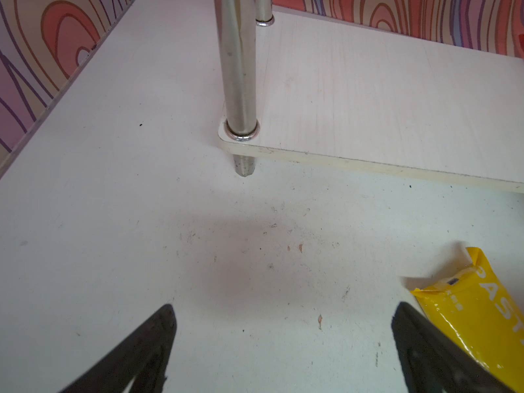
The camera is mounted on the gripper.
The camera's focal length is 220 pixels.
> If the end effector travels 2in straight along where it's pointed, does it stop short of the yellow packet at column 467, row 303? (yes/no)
Yes.
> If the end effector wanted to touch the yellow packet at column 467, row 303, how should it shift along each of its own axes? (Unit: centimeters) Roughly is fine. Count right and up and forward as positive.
17, -8, 7
